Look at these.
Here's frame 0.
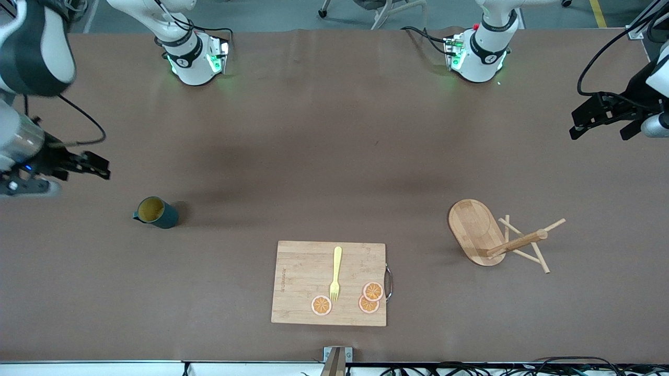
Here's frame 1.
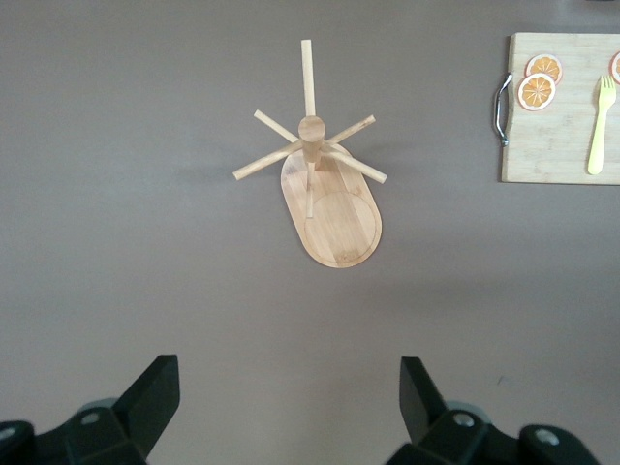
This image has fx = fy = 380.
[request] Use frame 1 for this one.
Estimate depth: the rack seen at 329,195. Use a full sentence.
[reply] The rack seen at 329,195 is at a depth of 62.5 centimetres.
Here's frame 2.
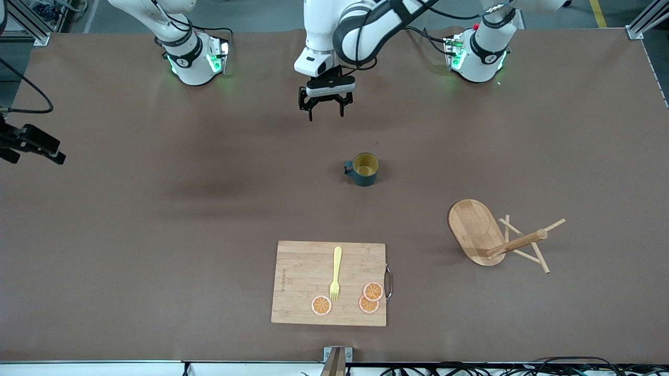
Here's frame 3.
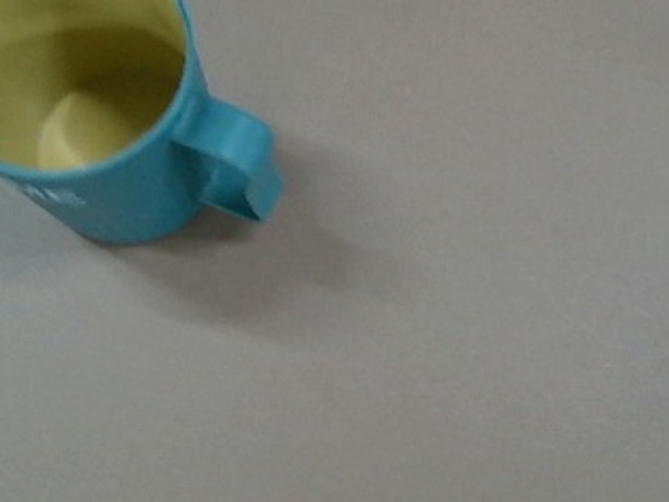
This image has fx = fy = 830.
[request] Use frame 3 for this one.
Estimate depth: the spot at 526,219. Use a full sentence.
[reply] The depth of the spot at 526,219 is 34.8 centimetres.
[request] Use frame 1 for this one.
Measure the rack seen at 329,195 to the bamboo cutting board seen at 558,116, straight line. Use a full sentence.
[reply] Measured in 3D, the distance from the rack seen at 329,195 to the bamboo cutting board seen at 558,116 is 39.6 centimetres.
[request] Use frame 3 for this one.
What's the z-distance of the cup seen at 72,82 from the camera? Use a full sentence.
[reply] Looking through the camera, the cup seen at 72,82 is about 35.0 centimetres away.
